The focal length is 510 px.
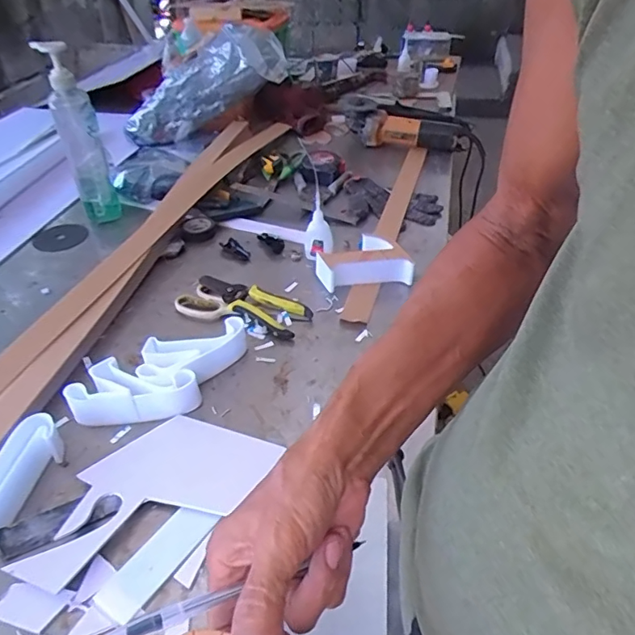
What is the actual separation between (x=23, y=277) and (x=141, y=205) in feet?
0.852

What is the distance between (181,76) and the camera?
1.143 metres

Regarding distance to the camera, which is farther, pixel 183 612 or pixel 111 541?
pixel 111 541

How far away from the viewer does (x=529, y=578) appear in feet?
0.717

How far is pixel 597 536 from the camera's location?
202 mm

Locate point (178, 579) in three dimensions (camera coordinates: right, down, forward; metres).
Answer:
(-0.118, 0.222, 0.433)

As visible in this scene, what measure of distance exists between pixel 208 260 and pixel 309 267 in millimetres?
163

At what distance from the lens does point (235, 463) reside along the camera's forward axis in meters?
0.518

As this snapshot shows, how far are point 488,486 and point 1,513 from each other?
441 mm

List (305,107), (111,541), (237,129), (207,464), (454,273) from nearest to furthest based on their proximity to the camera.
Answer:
1. (454,273)
2. (111,541)
3. (207,464)
4. (237,129)
5. (305,107)

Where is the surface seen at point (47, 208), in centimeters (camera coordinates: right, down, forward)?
(-53.6, -21.7, 101.5)

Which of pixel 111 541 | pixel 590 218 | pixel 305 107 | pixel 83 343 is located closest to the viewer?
pixel 590 218

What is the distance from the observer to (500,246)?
1.251 ft

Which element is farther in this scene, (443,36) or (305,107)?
(443,36)

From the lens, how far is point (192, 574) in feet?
1.427

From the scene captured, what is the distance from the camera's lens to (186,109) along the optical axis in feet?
3.838

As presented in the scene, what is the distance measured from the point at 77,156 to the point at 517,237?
1055 mm

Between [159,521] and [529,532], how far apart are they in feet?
1.184

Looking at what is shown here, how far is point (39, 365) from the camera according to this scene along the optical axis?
0.609 m

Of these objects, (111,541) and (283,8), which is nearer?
(111,541)

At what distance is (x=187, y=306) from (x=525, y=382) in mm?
536

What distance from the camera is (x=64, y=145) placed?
1123 mm

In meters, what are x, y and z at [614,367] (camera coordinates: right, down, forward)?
(0.130, 0.022, 0.223)
